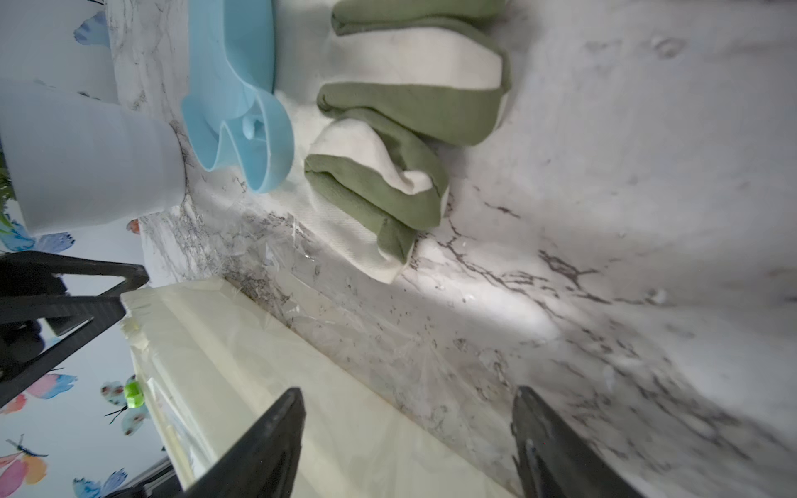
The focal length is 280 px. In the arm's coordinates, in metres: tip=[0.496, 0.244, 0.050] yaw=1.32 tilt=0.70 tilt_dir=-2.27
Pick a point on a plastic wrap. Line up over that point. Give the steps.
Plastic wrap: at (195, 350)
Where the gripper would land: (455, 353)
Offset right in the picture ≈ -0.158 m
Offset up in the picture ≈ -0.028 m
Picture right, in the arm's axes = (cos(yaw), sin(yaw)) = (cos(1.32), sin(1.32)) = (0.248, 0.969)
Picture up, in the arm's axes = (-sin(yaw), cos(yaw)) = (-0.969, 0.248)
Move = offset right * picture right + offset up * picture up = -0.158 * (0.248, 0.969) + (-0.028) * (-0.969, 0.248) = (-0.012, -0.160) m
Goal = tip + move = (0.496, 0.244) + (-0.012, -0.160) = (0.484, 0.084) m
Distance to move = sqrt((-0.012)^2 + (-0.160)^2) = 0.160 m
Lined up already (within 0.02 m)? 0.160 >= 0.02, so no
